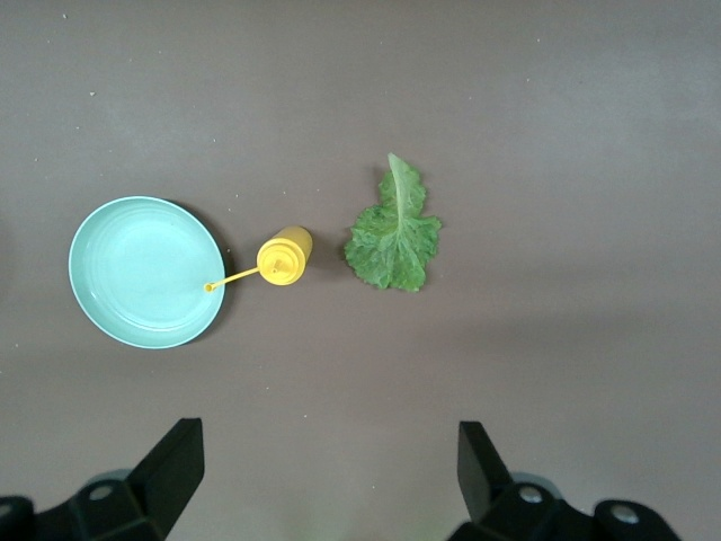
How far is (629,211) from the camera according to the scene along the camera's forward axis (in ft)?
1.83

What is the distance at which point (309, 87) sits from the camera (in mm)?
528

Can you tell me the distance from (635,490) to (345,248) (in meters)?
0.56

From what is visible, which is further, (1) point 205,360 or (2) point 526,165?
(1) point 205,360

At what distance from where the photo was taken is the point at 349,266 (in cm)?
57.5

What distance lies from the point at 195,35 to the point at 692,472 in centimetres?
90.4

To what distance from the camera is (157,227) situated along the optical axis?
1.829 ft

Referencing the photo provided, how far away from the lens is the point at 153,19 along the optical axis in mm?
512

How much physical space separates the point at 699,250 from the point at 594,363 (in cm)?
20.0

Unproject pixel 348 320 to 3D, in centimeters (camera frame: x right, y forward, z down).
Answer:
(-2.0, 59.0, 6.5)

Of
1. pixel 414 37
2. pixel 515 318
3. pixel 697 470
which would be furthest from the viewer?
pixel 697 470

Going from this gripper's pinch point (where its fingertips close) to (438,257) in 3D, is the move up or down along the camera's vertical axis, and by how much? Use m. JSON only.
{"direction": "up", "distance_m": 0.079}

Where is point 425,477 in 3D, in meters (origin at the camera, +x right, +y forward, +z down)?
(0.091, 0.639, 0.302)

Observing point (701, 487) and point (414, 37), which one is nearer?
point (414, 37)

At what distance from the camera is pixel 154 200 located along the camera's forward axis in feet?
1.74

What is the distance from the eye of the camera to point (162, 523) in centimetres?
12.0

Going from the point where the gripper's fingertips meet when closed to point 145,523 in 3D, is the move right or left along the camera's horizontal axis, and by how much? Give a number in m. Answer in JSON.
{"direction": "left", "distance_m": 0.035}

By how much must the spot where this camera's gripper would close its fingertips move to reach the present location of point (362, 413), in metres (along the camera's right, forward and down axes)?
(0.009, 0.454, 0.139)

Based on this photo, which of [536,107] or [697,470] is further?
[697,470]

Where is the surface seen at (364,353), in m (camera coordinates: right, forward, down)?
(0.001, 0.599, 0.111)

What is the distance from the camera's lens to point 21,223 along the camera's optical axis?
1.844 ft

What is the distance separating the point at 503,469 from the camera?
0.12 meters

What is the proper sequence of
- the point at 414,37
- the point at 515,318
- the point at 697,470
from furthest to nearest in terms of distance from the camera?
the point at 697,470 → the point at 515,318 → the point at 414,37

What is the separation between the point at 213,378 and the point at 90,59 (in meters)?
0.43

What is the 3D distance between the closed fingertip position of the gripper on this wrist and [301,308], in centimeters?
42.9

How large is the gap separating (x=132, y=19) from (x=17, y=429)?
0.58m

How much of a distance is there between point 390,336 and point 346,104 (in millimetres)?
305
